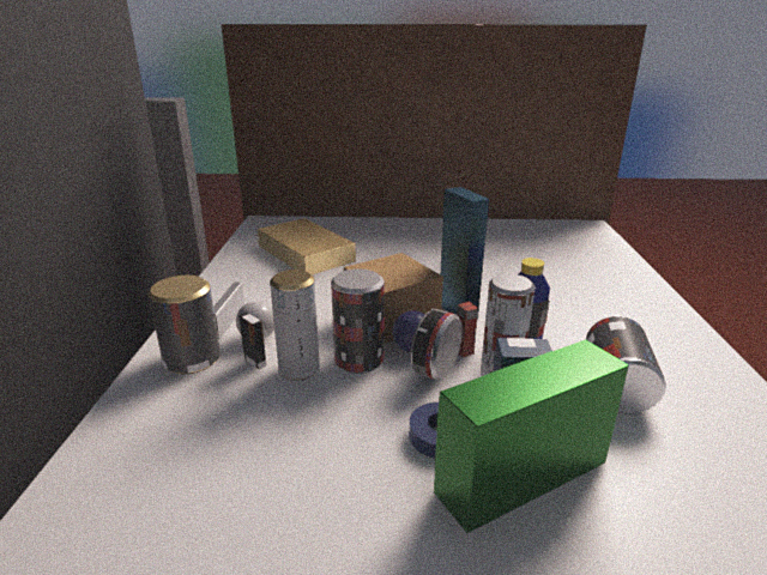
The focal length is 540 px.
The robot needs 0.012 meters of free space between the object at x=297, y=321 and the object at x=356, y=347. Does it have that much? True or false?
true

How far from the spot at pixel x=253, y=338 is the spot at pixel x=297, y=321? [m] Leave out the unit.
0.081

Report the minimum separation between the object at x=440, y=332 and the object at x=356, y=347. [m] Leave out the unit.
0.048

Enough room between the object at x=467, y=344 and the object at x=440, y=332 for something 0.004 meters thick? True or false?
true

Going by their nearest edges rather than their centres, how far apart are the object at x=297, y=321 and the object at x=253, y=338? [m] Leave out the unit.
0.019

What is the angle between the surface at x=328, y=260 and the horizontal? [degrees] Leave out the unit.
90

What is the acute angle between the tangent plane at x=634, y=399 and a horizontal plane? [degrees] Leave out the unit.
90

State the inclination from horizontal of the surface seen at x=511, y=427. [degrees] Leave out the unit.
90

